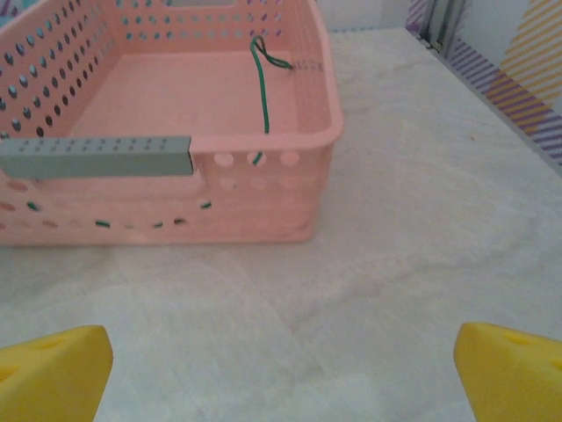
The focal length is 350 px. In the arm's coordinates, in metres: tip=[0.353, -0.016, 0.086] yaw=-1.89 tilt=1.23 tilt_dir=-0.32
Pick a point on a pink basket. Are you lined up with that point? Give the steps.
Pink basket: pixel (263, 211)
Going straight down, the gripper lands at: (284, 417)
Error right in the image ≈ -0.009 m
Error up in the image ≈ 0.088 m
Image right, in the arm's axes = (cos(yaw), sin(yaw)) = (cos(-1.89), sin(-1.89)) = (-0.314, -0.949)
Image up, in the arm's axes = (-sin(yaw), cos(yaw)) = (0.949, -0.314)
Move = error right × image right + error up × image up = -0.009 × (-0.314, -0.949) + 0.088 × (0.949, -0.314) = (0.086, -0.019) m
Target = tip + move = (0.353, -0.016) + (0.086, -0.019) = (0.439, -0.035) m
Distance to move = √(0.086² + (-0.019)²) = 0.088 m
Lined up (within 0.02 m)? 0.088 ≥ 0.02, so no
